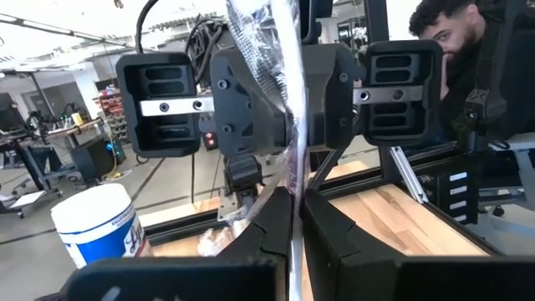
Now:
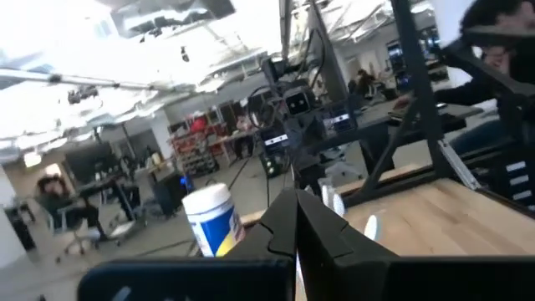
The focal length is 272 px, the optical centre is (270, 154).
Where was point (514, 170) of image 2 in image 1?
[456, 181]
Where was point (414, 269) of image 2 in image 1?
on the gripper
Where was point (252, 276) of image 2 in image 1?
on the gripper
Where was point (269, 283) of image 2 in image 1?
on the gripper
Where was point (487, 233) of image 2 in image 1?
hidden
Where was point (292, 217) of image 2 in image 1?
on the gripper
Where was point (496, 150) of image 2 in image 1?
[443, 158]
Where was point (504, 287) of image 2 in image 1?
on the gripper
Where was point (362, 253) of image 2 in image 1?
on the gripper
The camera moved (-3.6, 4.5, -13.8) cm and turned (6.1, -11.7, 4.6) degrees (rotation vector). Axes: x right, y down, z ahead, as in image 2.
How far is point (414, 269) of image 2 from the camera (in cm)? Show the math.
In image 1: it moves with the camera, so can't triangulate
Depth by eye ≈ 3.5 cm
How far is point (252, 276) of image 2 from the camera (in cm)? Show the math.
In image 1: it moves with the camera, so can't triangulate
Depth by eye ≈ 3.5 cm
